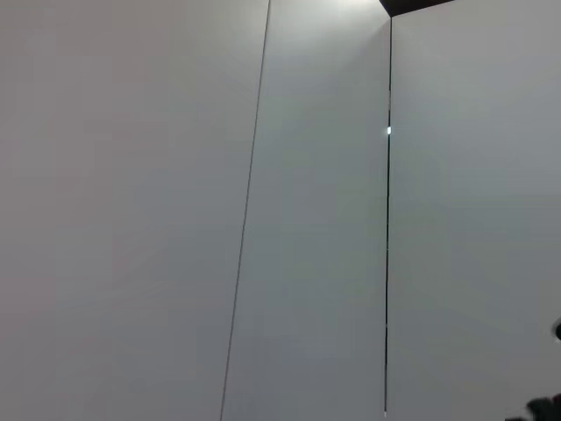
1. Estimate depth: the spot at x=308, y=38. Measure in inches.
31.5 inches
2. What's the camera depth reading for the spot at x=16, y=218? Measure in inches.
16.0 inches
3. What's the z-distance of the spot at x=350, y=23 from the camera? Measure in inches.
36.2 inches
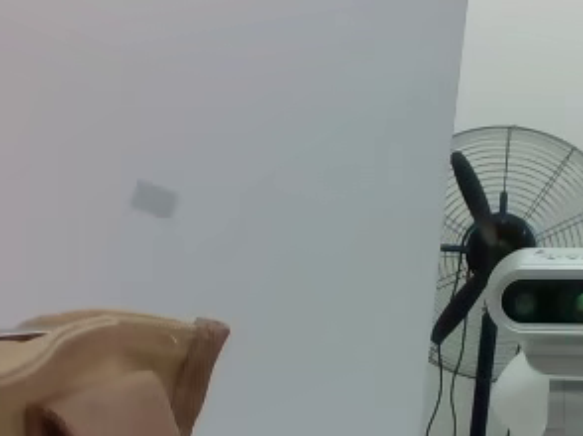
4. Estimate depth: the spot at x=8, y=8. Measure in inches.
33.4 inches
5. What's the camera depth reading for the spot at x=149, y=46? Measure in inches.
32.9 inches
6. What's the z-distance of the spot at x=22, y=66 from the camera? Measure in inches.
33.4 inches
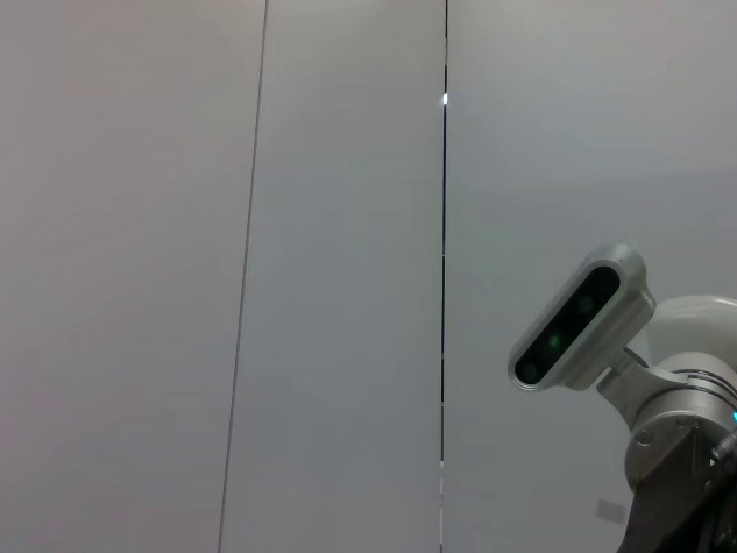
7. Estimate depth: the spot at x=713, y=161. Measure in inches.
31.6 inches
8. What's the camera depth reading for the spot at x=185, y=422? Measure in inches.
20.6 inches
9. What's the z-distance of the spot at x=332, y=463 from the camera? Measure in inches.
26.7 inches
